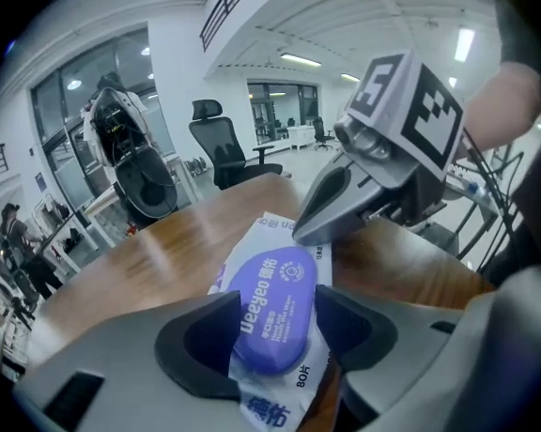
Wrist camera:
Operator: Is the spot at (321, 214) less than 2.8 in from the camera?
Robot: no
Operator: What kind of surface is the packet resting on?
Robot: A brown wooden tabletop
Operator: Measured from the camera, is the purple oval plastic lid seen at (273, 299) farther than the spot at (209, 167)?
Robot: no
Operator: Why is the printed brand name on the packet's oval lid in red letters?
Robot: The brand name on the lid is actually in white letters, not red.
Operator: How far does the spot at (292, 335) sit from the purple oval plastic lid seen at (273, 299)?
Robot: approx. 1.2 in
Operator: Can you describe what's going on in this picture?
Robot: A gripper's dark-tipped fingers are around a white and purple packet of wipes on a wooden table, while a second gripper with black-and-white markers reaches in from the right. Behind the table is a bright white room with office chairs, large windows and ceiling lights. A person in dark clothing is at the far left.
